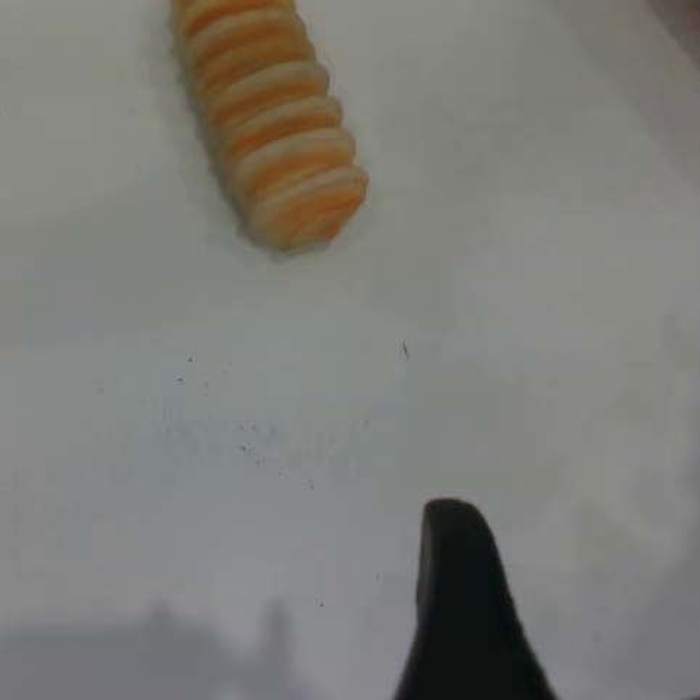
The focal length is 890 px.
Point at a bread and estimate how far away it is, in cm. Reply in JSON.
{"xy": [283, 146], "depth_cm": 40.2}
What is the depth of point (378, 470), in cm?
40.7
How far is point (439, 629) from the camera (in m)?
0.093
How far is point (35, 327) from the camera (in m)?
0.402
